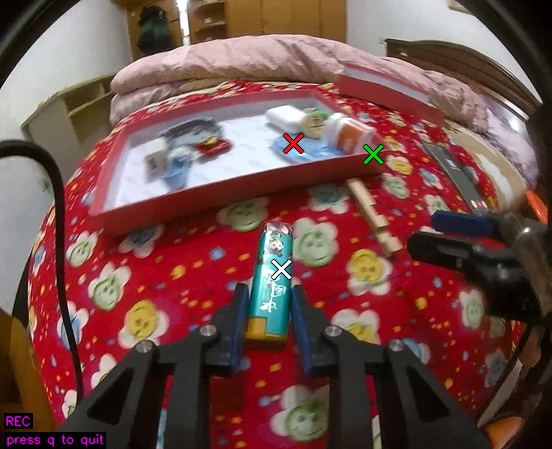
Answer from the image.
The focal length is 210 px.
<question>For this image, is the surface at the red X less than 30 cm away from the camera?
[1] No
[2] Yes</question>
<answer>2</answer>
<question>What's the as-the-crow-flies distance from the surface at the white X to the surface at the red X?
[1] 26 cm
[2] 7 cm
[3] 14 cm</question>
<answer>3</answer>
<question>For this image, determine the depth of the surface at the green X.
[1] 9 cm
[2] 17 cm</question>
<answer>2</answer>
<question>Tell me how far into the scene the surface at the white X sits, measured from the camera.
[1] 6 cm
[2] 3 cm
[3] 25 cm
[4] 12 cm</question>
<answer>4</answer>
